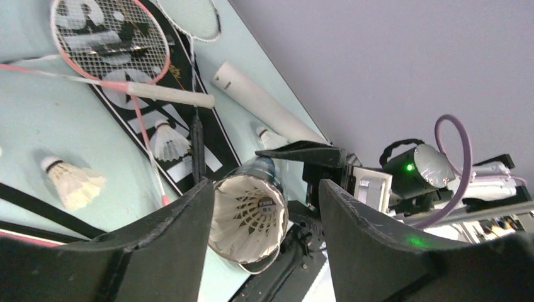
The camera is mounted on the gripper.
Prompt: Before grasping the white feather shuttlecock near (249, 221), does the gripper need to go left?
a. No
b. Yes
Response: b

